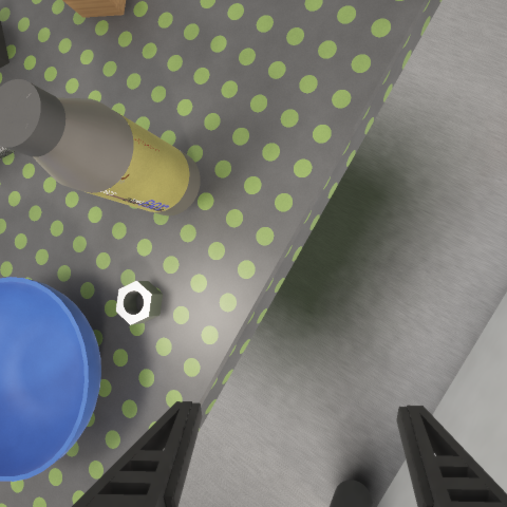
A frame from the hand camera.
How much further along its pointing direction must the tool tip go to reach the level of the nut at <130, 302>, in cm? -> 16.2 cm.
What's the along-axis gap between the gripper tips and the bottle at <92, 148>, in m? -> 0.121 m.
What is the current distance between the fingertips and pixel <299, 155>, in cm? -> 19.4 cm.
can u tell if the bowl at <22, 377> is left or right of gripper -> Left.
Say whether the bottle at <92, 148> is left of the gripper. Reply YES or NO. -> YES.
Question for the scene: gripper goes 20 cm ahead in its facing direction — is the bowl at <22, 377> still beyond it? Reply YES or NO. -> NO.
